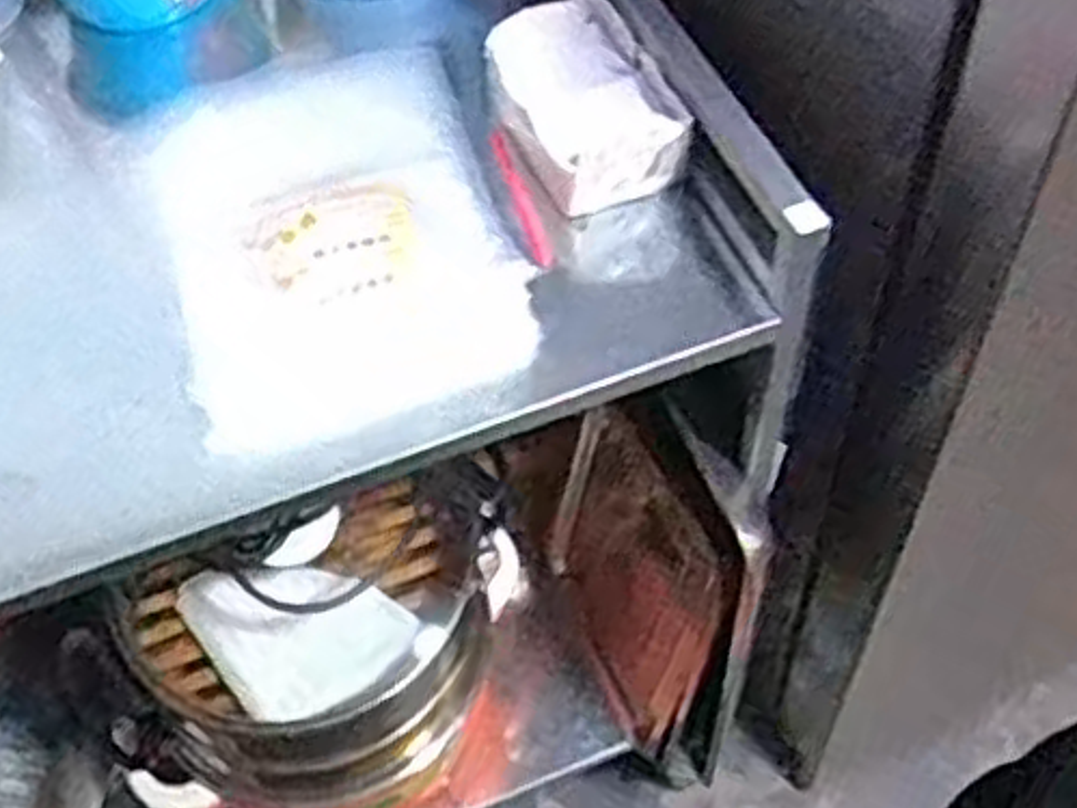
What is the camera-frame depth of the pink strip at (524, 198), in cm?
89.4
